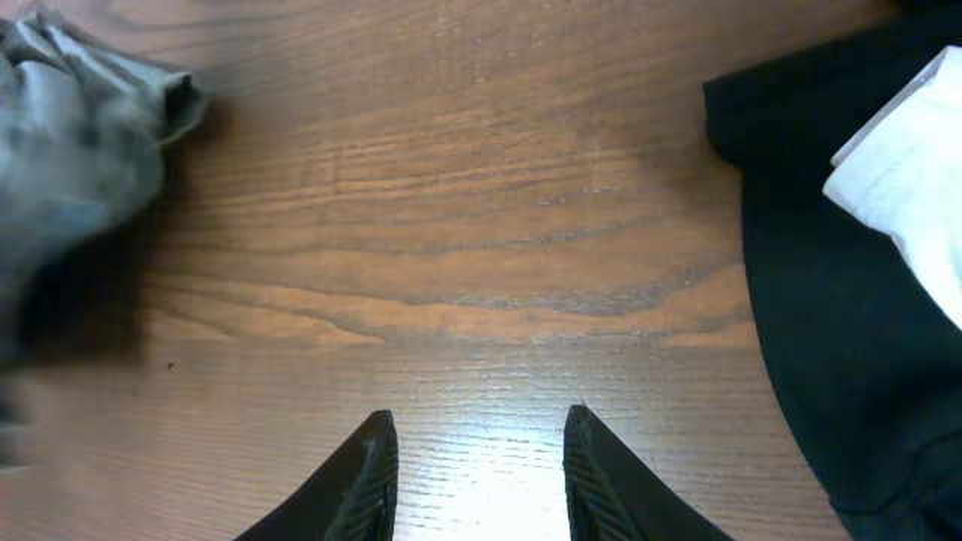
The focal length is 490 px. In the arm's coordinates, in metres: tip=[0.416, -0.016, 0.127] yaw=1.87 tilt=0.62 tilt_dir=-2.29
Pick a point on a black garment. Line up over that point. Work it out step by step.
Black garment: pixel (860, 338)
Going straight down, the gripper lands at: (583, 370)
Offset right in the picture ≈ 0.105 m
Offset up in the picture ≈ 0.017 m
Picture right, in the arm's axes = (cos(yaw), sin(yaw)) = (cos(1.87), sin(1.87)) = (-0.295, 0.956)
Picture up, in the arm's axes = (-sin(yaw), cos(yaw)) = (-0.956, -0.295)
Move = offset right × picture right + offset up × picture up = 0.105 × (-0.295, 0.956) + 0.017 × (-0.956, -0.295) = (-0.047, 0.095) m
New position = tip + move = (0.416, -0.016) + (-0.047, 0.095) = (0.369, 0.079) m
Distance to move = √((-0.047)² + 0.095²) = 0.106 m
Lined up to begin with (within 0.02 m)? 0.106 ≥ 0.02, so no
